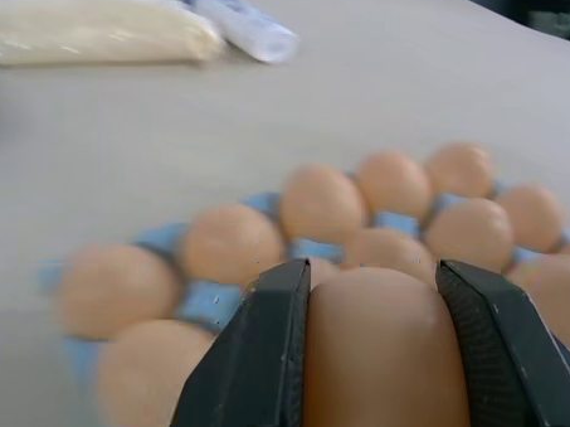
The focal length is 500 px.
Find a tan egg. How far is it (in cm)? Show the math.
Location: (115, 287)
Endpoints: (58, 306), (171, 268)
Size in the image = √((171 − 58)² + (306 − 268)²) = 119 px
Actual size ≈ 3.8 cm
Distance = focal length × actual size ÷ size in the image = 500 × 3.8 ÷ 119 = 16.0 cm
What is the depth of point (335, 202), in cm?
21.4
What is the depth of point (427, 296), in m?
0.091
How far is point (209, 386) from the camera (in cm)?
6.2
